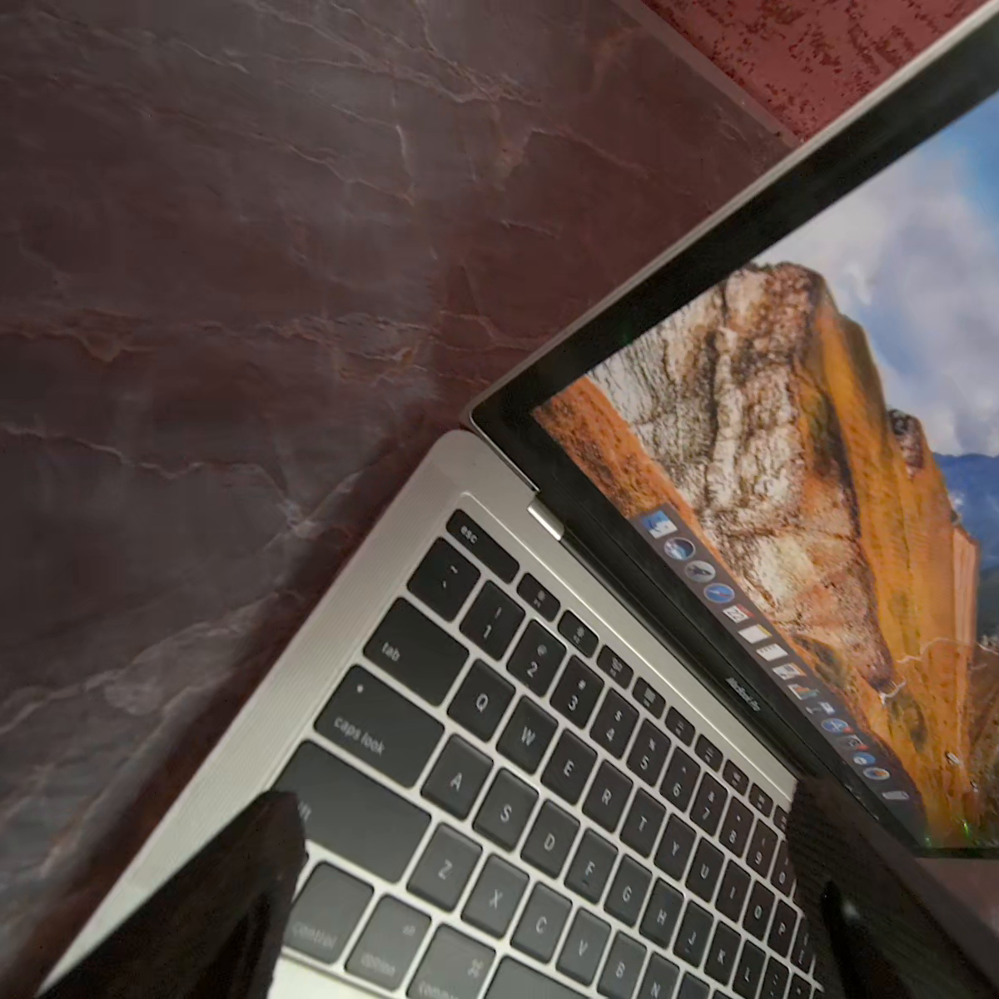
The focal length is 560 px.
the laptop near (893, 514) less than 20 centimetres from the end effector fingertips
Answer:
Yes.
